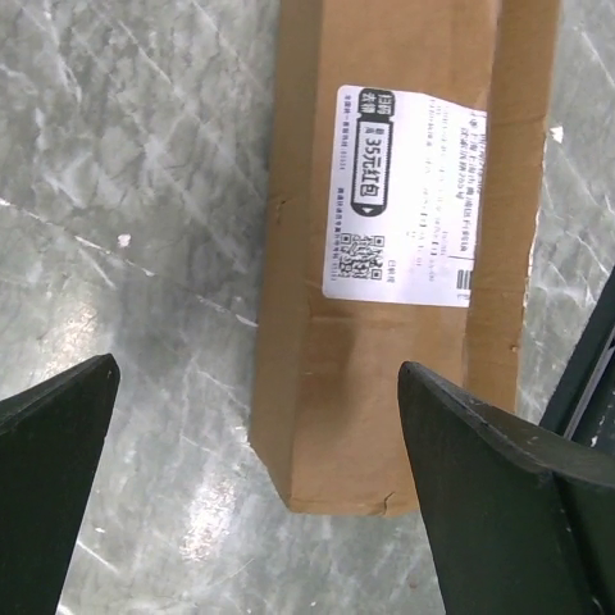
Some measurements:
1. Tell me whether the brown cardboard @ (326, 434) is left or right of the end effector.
right
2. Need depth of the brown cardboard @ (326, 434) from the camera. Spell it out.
seven inches
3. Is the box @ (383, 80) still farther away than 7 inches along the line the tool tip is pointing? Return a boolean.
false
